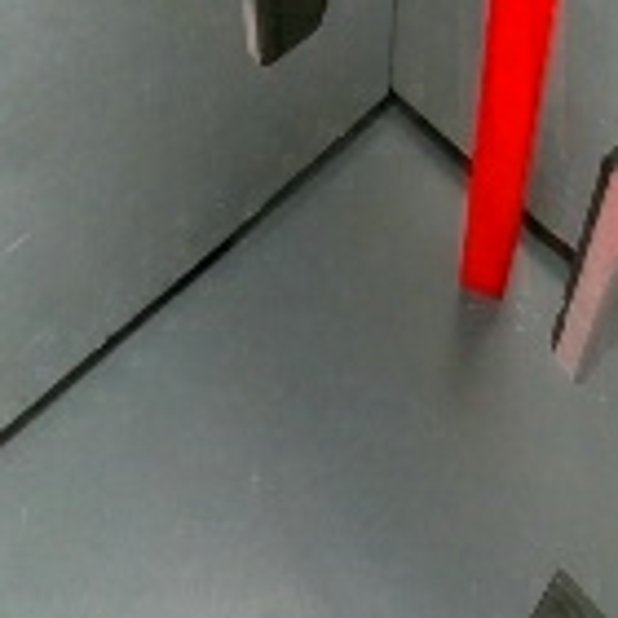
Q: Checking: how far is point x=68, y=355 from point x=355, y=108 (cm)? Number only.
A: 18.3
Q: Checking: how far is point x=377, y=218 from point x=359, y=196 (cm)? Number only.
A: 1.6
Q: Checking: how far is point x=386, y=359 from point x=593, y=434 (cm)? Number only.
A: 9.9
